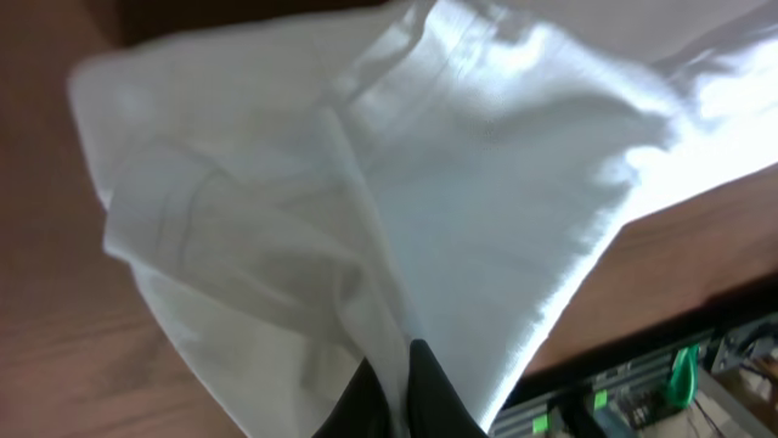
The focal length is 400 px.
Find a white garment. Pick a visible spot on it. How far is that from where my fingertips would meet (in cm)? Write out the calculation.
Where the fingertips would meet: at (388, 359), depth ≈ 9.5 cm
White garment: at (373, 192), depth ≈ 20.9 cm
Ahead = object depth − fingertip depth = 20.9 − 9.5 = 11.4 cm
Right of the fingertips ≈ -0.9 cm
Down from the fingertips ≈ -4.8 cm
Straight-line distance = √(ahead² + right² + down²) = √(11.4² + (-0.9)² + (-4.8)²) = 12.4 cm
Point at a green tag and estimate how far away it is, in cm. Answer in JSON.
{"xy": [601, 397], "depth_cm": 37.6}
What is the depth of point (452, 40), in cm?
19.0
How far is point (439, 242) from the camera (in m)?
0.24
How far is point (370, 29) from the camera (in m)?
0.18
